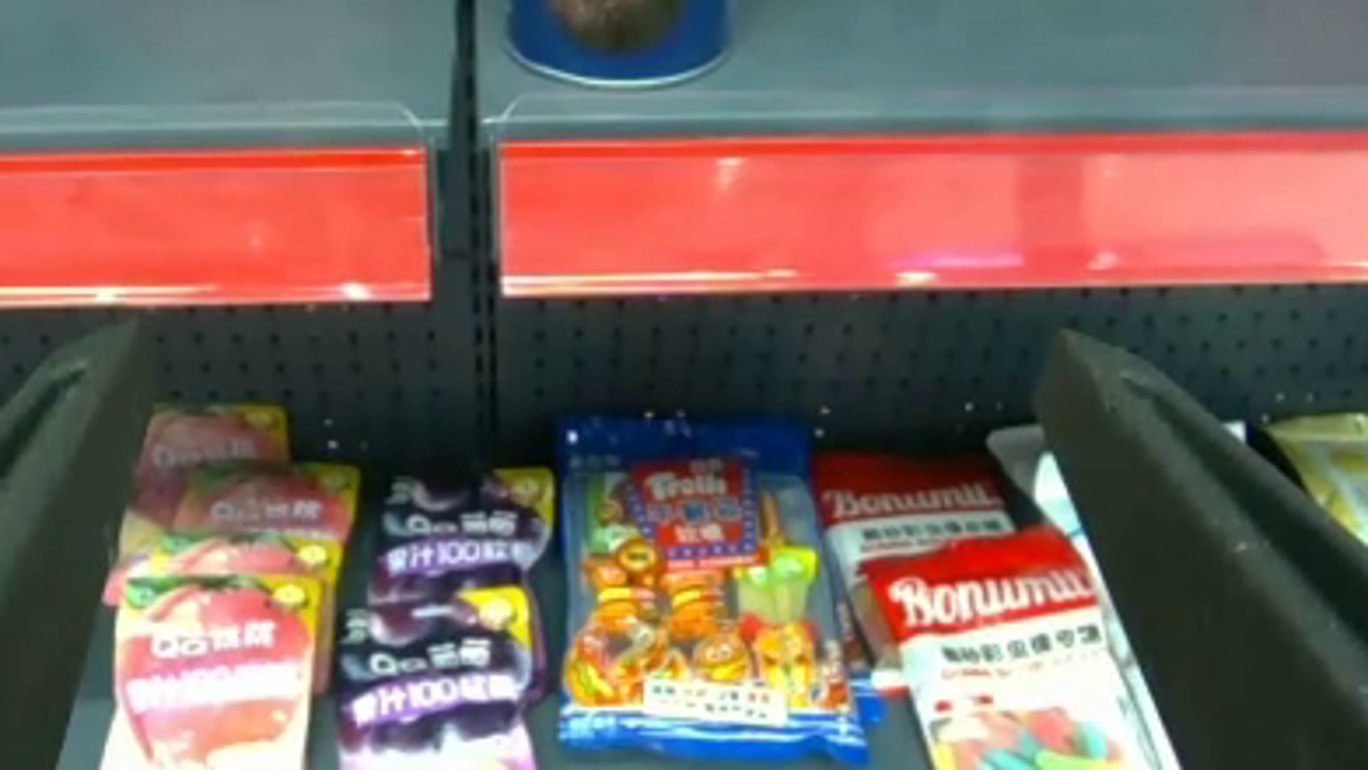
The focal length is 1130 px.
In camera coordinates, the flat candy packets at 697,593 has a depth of 65.6 centimeters.
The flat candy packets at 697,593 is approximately 15.4 centimeters in width.
